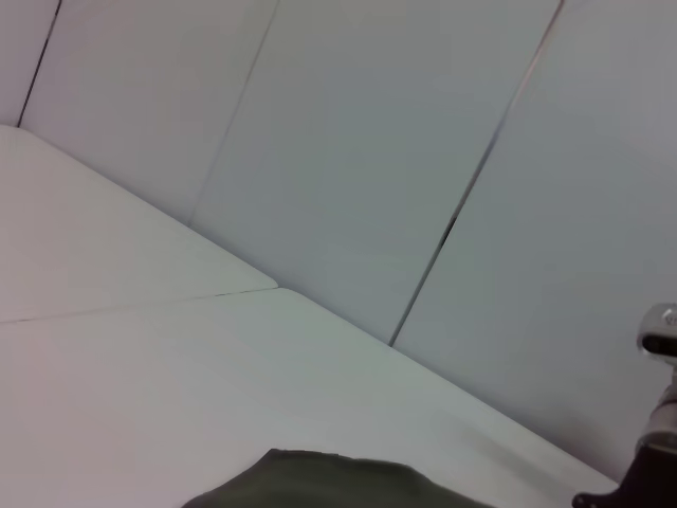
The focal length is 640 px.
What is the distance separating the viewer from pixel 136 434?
0.436m

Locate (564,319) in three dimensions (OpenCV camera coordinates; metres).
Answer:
(0.285, 0.074, 0.792)

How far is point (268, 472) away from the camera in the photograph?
0.457 metres

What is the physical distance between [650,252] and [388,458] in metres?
0.413

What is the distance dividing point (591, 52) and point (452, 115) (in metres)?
0.174

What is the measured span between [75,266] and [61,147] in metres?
0.478

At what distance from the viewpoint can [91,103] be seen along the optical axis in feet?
3.365

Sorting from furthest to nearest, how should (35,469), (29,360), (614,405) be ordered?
(614,405) > (29,360) > (35,469)

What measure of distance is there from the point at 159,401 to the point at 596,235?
0.547 m

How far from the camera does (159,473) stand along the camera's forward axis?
40.8 centimetres

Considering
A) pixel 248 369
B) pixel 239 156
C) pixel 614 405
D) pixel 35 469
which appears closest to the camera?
pixel 35 469

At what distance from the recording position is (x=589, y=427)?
2.585 ft

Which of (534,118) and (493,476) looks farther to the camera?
(534,118)

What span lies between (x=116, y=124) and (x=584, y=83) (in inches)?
26.71

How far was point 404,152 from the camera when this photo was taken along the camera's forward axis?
2.798ft

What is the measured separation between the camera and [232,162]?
946 mm

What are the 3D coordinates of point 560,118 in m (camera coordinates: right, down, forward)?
(0.276, -0.169, 0.782)

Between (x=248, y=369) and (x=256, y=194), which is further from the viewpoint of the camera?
(x=256, y=194)

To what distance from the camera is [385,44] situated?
853 millimetres

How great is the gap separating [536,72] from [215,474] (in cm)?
60.9

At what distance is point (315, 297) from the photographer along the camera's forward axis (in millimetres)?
912

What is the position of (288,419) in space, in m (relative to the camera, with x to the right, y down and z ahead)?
(-0.036, 0.137, 0.549)

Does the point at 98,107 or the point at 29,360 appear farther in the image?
the point at 98,107
